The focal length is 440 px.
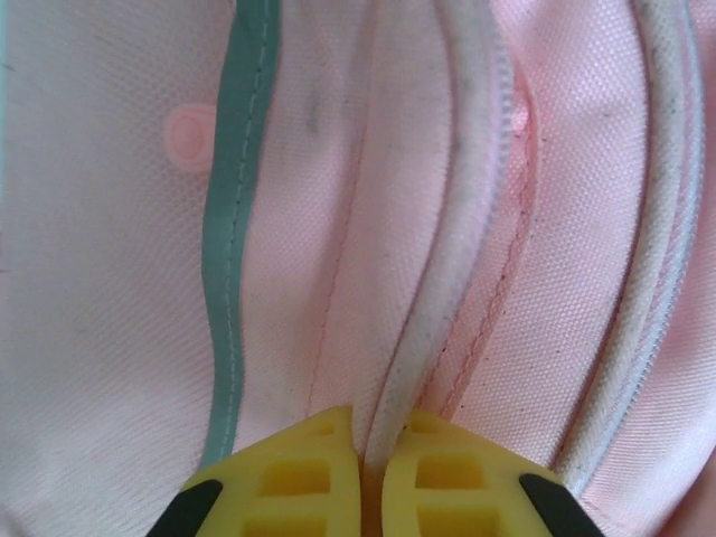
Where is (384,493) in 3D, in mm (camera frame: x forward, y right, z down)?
(60, 3, 31)

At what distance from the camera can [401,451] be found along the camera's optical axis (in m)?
0.071

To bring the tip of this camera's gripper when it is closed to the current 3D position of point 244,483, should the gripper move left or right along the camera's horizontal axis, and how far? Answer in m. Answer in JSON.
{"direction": "left", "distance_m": 0.019}

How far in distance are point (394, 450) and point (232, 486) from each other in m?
0.026

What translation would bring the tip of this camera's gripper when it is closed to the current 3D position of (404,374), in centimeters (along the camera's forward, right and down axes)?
(-1.7, 0.6, -1.6)

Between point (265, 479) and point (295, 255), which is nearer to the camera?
point (265, 479)

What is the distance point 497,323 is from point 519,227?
0.019 meters

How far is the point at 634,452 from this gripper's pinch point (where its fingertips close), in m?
0.058

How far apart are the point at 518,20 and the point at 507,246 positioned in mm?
41

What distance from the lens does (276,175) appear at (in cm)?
9.8

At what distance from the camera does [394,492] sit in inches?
2.37

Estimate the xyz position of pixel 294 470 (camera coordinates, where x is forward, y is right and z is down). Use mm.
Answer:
(70, -11, 33)

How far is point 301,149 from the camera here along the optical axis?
94mm

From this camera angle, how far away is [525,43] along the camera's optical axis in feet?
0.259

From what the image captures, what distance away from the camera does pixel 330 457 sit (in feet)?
0.230

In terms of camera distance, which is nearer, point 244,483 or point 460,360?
point 244,483

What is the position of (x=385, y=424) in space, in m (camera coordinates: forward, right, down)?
(0.080, 0.004, 0.028)

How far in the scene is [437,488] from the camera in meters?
0.072

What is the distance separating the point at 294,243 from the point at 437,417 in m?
0.048

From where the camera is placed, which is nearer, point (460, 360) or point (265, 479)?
point (265, 479)

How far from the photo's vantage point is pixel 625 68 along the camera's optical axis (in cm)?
7.9

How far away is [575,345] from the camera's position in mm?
87
